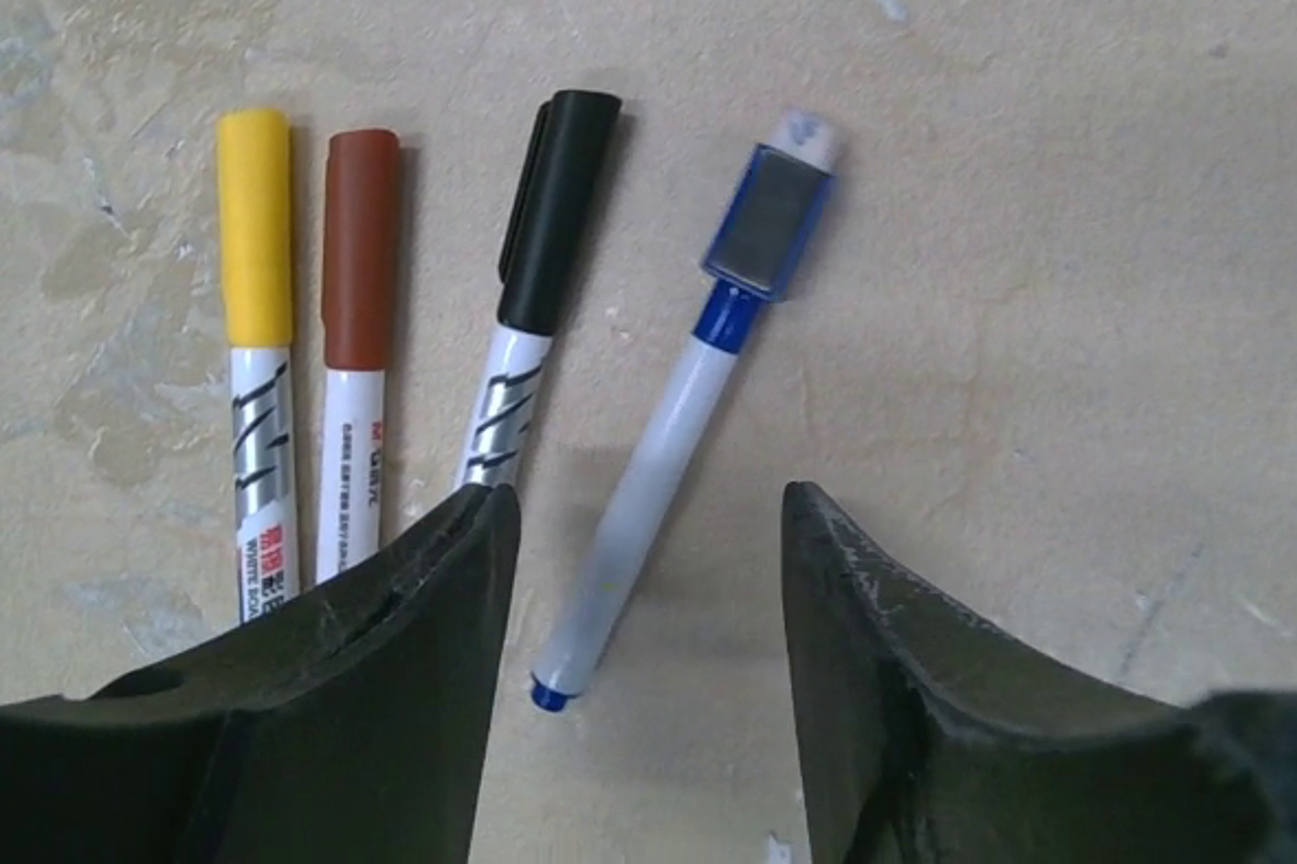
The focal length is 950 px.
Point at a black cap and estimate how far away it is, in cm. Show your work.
Location: (574, 126)
Endpoints: (517, 329), (585, 90)
Size in the image = √((585 − 517)² + (329 − 90)²) = 248 px
Actual size ≈ 4.1 cm
Distance = focal length × actual size ÷ size in the image = 950 × 4.1 ÷ 248 = 15.7 cm
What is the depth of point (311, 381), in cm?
17.6
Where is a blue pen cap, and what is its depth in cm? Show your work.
Location: (774, 209)
Endpoints: (740, 286), (816, 116)
Size in the image = √((816 − 740)² + (286 − 116)²) = 186 px
Actual size ≈ 3.2 cm
Distance = focal length × actual size ÷ size in the image = 950 × 3.2 ÷ 186 = 16.3 cm
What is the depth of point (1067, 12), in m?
0.153
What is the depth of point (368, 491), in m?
0.168
